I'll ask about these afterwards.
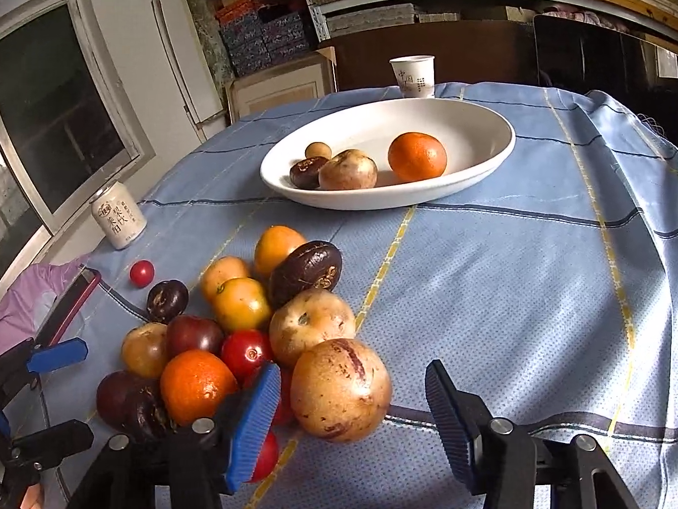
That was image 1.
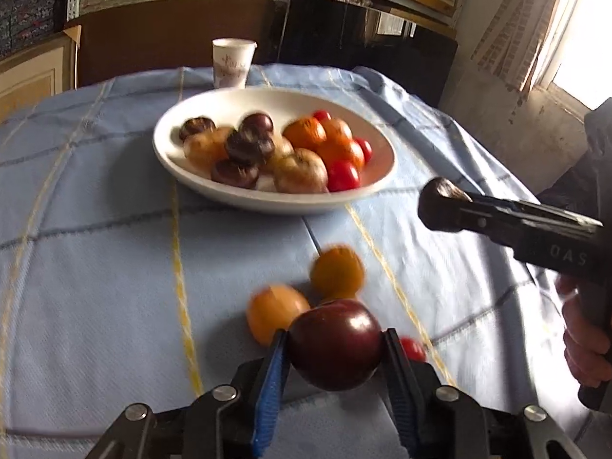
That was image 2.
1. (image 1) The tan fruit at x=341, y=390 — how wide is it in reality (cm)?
4 centimetres.
